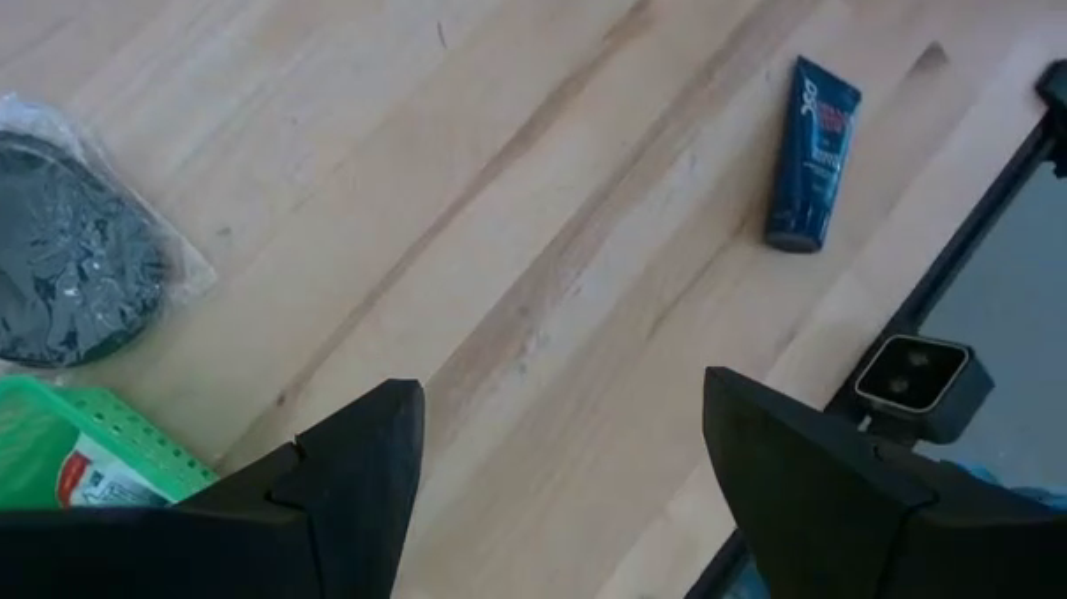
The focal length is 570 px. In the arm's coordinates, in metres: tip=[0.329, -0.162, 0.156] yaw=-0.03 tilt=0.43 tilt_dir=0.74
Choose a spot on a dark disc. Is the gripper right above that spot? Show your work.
Dark disc: pixel (50, 252)
Spot straight below the gripper: (421, 311)
Error right in the image ~ -0.144 m
Error up in the image ~ 0.027 m
Image right, in the arm's axes = (cos(yaw), sin(yaw)) = (cos(-0.03), sin(-0.03)) = (1.000, -0.030)
Image up, in the arm's axes = (-sin(yaw), cos(yaw)) = (0.030, 1.000)
Move = error right * image right + error up * image up = -0.144 * (1.000, -0.030) + 0.027 * (0.030, 1.000) = (-0.143, 0.031) m
New position = tip + move = (0.329, -0.162) + (-0.143, 0.031) = (0.186, -0.131) m
Length of the move = sqrt((-0.143)**2 + 0.031**2) = 0.146 m
Lined up (within 0.02 m)? 0.146 >= 0.02, so no
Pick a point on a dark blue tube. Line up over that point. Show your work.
Dark blue tube: pixel (826, 97)
Spot straight below the gripper: (421, 311)
Error right in the image ~ 0.215 m
Error up in the image ~ 0.109 m
Image right, in the arm's axes = (cos(yaw), sin(yaw)) = (cos(-0.03), sin(-0.03)) = (1.000, -0.030)
Image up, in the arm's axes = (-sin(yaw), cos(yaw)) = (0.030, 1.000)
Move = error right * image right + error up * image up = 0.215 * (1.000, -0.030) + 0.109 * (0.030, 1.000) = (0.218, 0.103) m
New position = tip + move = (0.329, -0.162) + (0.218, 0.103) = (0.547, -0.059) m
Length of the move = sqrt(0.218**2 + 0.103**2) = 0.241 m
Already lined up (within 0.02 m)? 0.241 >= 0.02, so no
